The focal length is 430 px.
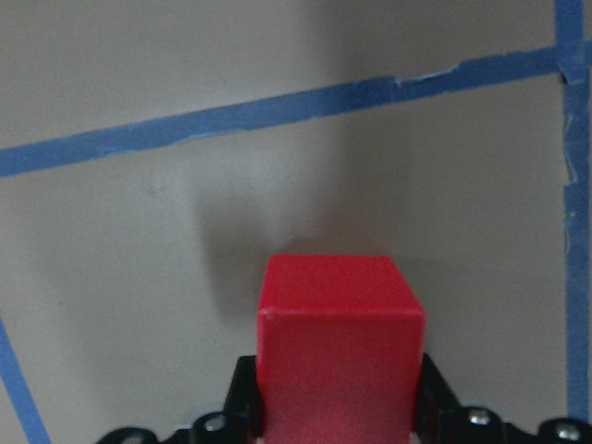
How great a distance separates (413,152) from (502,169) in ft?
0.118

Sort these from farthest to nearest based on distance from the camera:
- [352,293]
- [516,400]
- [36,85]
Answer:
[516,400] > [36,85] > [352,293]

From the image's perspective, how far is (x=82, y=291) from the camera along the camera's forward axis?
0.182 metres

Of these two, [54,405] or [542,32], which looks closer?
[542,32]

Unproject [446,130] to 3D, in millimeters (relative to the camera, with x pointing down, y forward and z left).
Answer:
(-35, 164, -56)

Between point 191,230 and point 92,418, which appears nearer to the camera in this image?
point 191,230

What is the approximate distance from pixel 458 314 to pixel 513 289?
0.025 metres

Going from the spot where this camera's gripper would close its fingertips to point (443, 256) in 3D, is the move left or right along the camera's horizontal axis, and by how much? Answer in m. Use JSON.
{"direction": "right", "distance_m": 0.047}

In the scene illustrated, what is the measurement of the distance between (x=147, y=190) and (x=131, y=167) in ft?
0.034

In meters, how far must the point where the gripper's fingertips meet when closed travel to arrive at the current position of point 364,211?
0.065

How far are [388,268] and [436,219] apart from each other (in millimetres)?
33

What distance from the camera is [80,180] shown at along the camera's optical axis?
0.171 meters

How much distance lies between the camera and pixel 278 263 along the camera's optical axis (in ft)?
0.528

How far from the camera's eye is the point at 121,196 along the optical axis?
0.172m

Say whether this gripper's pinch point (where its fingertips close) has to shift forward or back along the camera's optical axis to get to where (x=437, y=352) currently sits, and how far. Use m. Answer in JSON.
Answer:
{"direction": "forward", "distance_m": 0.026}

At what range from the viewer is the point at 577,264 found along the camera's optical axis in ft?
0.578

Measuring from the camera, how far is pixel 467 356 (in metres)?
0.187

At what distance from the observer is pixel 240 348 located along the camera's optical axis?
0.187m

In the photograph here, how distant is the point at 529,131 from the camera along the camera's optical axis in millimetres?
164

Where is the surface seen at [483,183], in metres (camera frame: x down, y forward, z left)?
(-0.015, 0.169, -0.072)

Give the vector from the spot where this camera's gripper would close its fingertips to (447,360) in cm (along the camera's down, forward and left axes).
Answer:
(0.2, 2.7, -5.3)

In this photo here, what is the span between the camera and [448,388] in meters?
0.124

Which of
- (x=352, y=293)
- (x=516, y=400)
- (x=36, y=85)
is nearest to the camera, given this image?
(x=352, y=293)

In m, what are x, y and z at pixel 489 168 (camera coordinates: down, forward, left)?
(-0.021, 0.167, -0.074)

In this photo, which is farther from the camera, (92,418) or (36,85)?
(92,418)

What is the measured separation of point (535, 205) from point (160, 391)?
17.9 centimetres

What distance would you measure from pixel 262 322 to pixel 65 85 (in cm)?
11.8
